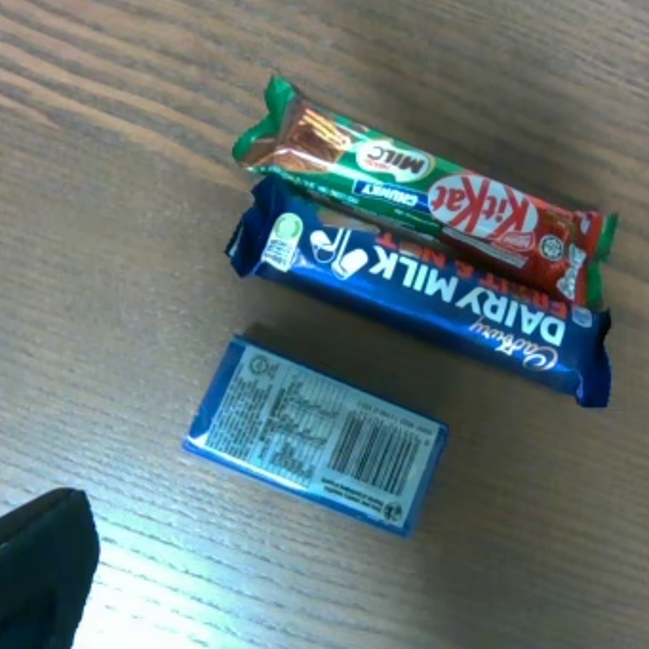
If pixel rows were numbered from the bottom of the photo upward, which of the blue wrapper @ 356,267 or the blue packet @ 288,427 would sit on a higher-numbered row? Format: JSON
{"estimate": "the blue wrapper"}

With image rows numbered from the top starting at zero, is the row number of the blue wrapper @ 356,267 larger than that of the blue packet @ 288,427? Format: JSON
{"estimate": "no"}

